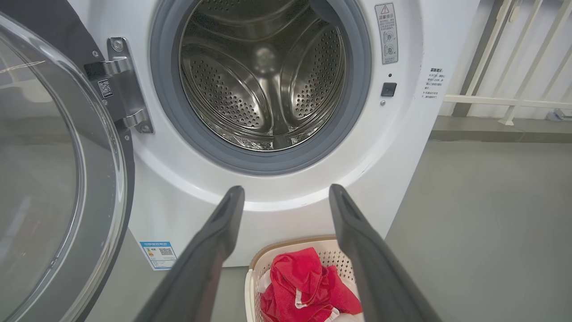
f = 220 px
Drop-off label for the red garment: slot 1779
Could you tell me how far apart the door located at (x=58, y=179) and the clothes located at (x=309, y=286) really are?
It's about 405 millimeters.
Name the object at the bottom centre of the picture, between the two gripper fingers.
It is a pale basket holding red and white fabric items.
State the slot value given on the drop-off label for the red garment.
The label gives slot 1779.
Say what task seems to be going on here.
The gripper seems to be loading laundry into, or unloading it from, a front-loading washing machine.
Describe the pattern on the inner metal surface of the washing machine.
The shiny metal is dotted with many small round holes.
How far away from the viewer does the clothes located at (x=309, y=286) sit?
It's 404 millimeters away.
How far is the drum located at (x=268, y=76) from where the picture was taken?
About 606 millimeters.
